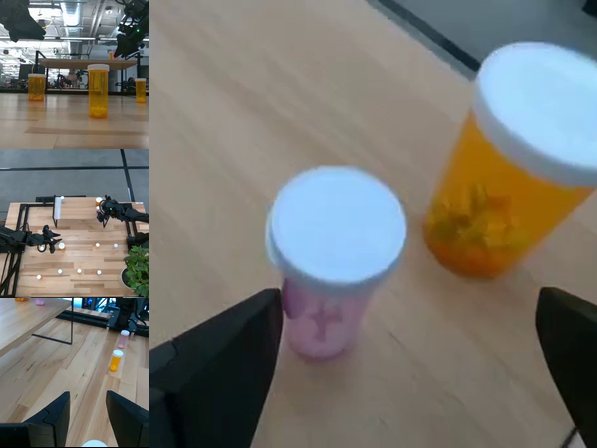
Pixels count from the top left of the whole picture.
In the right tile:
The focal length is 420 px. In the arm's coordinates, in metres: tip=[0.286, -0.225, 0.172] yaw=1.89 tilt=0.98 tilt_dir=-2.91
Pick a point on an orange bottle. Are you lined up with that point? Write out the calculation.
Orange bottle: pixel (533, 163)
Going straight down, the gripper lands at: (395, 344)
Offset right in the picture: about 0.022 m
Offset up in the picture: about 0.021 m
Picture right, in the arm's axes = (cos(yaw), sin(yaw)) = (cos(1.89), sin(1.89)) = (-0.314, 0.949)
Picture up, in the arm's axes = (-sin(yaw), cos(yaw)) = (-0.949, -0.314)
Move = offset right * picture right + offset up * picture up = 0.022 * (-0.314, 0.949) + 0.021 * (-0.949, -0.314) = (-0.027, 0.014) m
Target = tip + move = (0.286, -0.225) + (-0.027, 0.014) = (0.259, -0.211) m
Distance to move = sqrt((-0.027)^2 + 0.014^2) = 0.030 m
Lined up (within 0.02 m)? 0.030 >= 0.02, so no
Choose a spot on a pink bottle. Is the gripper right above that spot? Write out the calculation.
Pink bottle: pixel (332, 259)
Going straight down, the gripper lands at: (395, 344)
Offset right in the picture: about -0.022 m
Offset up in the picture: about -0.007 m, after correcting for the viewing angle (in raw pixels, the point is above the landing spot)
Picture right, in the arm's axes = (cos(yaw), sin(yaw)) = (cos(1.89), sin(1.89)) = (-0.314, 0.949)
Picture up, in the arm's axes = (-sin(yaw), cos(yaw)) = (-0.949, -0.314)
Move = offset right * picture right + offset up * picture up = -0.022 * (-0.314, 0.949) + (-0.007) * (-0.949, -0.314) = (0.014, -0.019) m
Target = tip + move = (0.286, -0.225) + (0.014, -0.019) = (0.300, -0.244) m
Distance to move = sqrt(0.014^2 + (-0.019)^2) = 0.024 m
Lined up (within 0.02 m)? 0.024 >= 0.02, so no
